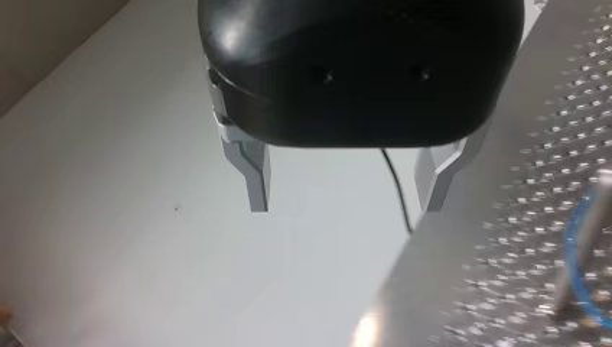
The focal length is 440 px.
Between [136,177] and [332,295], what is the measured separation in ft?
2.814

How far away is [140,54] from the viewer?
1.972m

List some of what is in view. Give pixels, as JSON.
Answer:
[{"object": "looped cable", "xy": [576, 266]}]

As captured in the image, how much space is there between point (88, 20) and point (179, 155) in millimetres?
1137

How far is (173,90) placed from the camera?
1.750 meters

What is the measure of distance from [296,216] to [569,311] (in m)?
0.967

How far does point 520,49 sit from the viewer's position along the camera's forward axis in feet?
1.449

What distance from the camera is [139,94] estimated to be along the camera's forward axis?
1.804 meters

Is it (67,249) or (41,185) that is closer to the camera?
(67,249)

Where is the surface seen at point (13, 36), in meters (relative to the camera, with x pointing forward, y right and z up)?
(1.935, -1.315, 0.665)

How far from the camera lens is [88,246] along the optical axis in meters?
1.416

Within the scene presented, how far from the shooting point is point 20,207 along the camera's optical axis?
162.7 centimetres

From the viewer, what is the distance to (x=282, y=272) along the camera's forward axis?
3.793 feet

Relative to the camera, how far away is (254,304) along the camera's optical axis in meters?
1.127

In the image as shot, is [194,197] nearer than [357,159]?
No

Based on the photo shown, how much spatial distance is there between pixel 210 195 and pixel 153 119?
507 mm

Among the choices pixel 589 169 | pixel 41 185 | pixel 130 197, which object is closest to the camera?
pixel 589 169

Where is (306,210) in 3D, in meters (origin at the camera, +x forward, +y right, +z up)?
(1.243, -0.012, -0.065)
